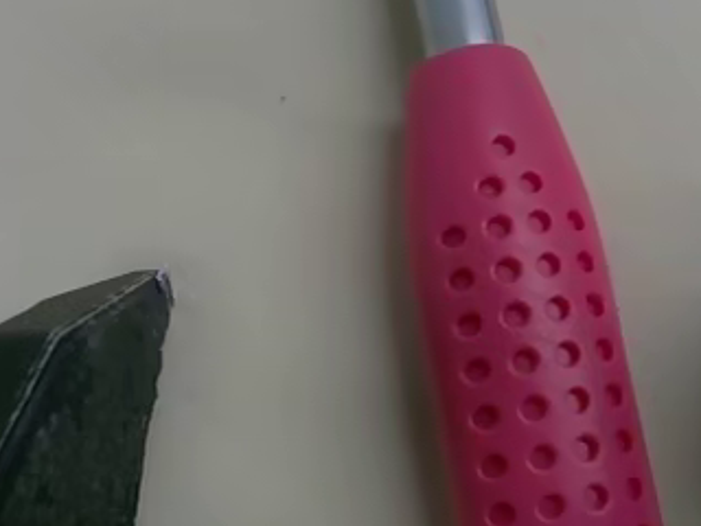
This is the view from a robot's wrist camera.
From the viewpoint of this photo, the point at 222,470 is 10.2 cm away.
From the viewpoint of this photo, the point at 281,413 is 10.3 cm away.
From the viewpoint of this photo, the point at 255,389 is 10.4 cm away.
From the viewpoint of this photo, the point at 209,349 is 10.6 cm away.
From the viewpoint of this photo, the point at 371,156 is 11.2 cm away.
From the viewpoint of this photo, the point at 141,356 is 9.0 cm away.
